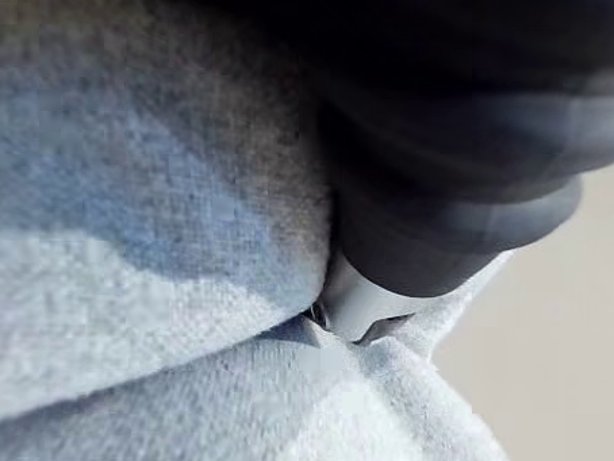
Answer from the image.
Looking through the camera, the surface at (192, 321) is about 7 centimetres away.
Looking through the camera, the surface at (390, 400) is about 10 centimetres away.
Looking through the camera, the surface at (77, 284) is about 6 centimetres away.
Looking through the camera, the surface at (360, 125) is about 6 centimetres away.
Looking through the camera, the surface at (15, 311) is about 6 centimetres away.
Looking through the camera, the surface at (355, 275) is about 7 centimetres away.
